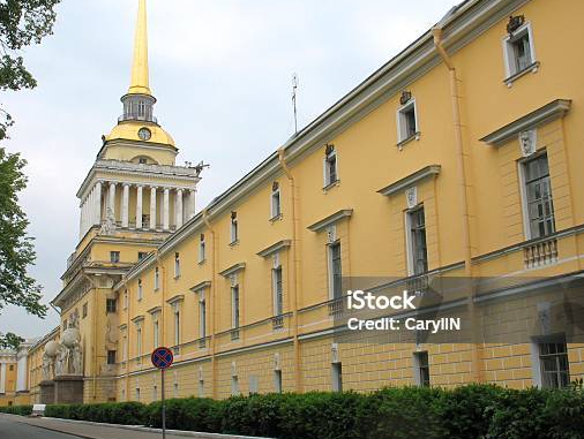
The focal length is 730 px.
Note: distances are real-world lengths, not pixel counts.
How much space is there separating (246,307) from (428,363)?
12528 mm

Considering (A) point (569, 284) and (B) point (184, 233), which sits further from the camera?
(B) point (184, 233)

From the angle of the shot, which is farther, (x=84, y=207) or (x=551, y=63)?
(x=84, y=207)

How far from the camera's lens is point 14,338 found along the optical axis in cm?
3324

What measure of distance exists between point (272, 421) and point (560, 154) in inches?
422

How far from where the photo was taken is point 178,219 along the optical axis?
66.7m

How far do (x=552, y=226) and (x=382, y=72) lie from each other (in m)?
7.40

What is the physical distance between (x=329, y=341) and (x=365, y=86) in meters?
7.81

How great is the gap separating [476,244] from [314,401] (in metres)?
5.60

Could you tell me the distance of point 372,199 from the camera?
69.0 feet

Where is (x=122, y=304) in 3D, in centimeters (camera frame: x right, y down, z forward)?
(-1243, 628, 5326)

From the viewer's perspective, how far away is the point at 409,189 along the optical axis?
1932 cm

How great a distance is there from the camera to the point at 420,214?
755 inches

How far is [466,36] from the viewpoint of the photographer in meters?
17.6

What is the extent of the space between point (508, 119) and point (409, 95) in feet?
13.0

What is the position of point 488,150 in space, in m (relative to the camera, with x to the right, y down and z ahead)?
(4.46, -1.57, 16.71)

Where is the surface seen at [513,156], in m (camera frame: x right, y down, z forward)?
(4.77, -1.37, 15.90)

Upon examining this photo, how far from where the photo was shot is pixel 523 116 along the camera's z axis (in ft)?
50.7

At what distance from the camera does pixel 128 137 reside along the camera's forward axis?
218 ft

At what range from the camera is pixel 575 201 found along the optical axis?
14274mm

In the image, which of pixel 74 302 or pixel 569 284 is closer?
pixel 569 284

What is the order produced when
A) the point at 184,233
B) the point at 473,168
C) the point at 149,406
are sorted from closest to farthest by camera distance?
1. the point at 473,168
2. the point at 149,406
3. the point at 184,233

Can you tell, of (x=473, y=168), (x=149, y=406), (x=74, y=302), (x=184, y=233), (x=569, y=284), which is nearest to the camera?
(x=569, y=284)
